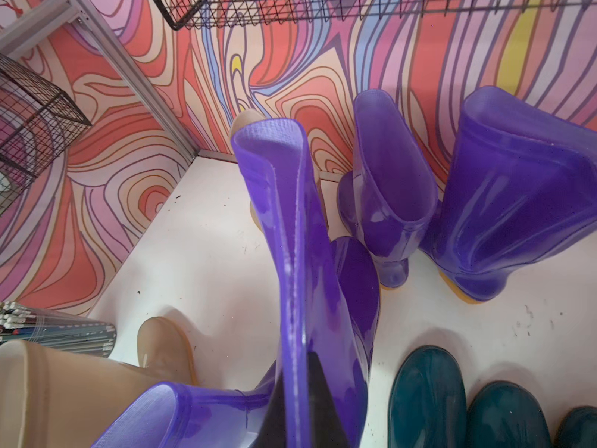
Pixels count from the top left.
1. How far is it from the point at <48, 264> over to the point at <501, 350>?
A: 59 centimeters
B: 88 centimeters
B
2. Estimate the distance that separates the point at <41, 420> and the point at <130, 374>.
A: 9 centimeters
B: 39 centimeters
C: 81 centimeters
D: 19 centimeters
A
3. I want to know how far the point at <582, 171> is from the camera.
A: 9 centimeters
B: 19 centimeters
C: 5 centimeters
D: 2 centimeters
B
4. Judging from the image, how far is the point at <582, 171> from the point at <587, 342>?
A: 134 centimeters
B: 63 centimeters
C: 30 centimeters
C
